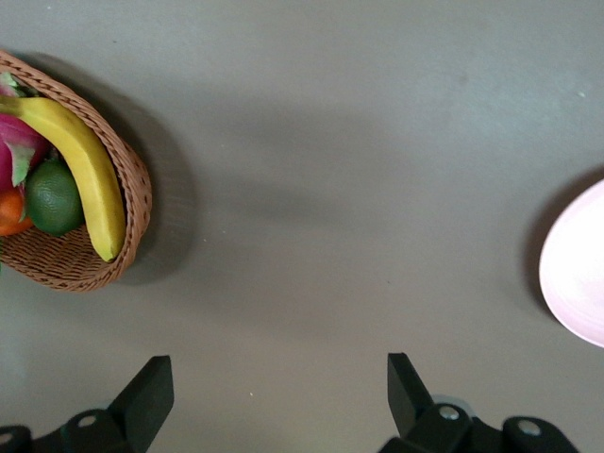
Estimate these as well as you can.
Quick check: fingertips to the banana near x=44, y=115, along the approach axis, how far?
a. 22.8cm
b. 14.0cm
c. 37.1cm
a
How far must the end effector travel sideways and vertically to aim directly at the banana?
a. right 25.3cm, then down 15.0cm
b. left 25.3cm, then down 15.0cm
c. left 25.3cm, then up 15.0cm
d. right 25.3cm, then up 15.0cm
c
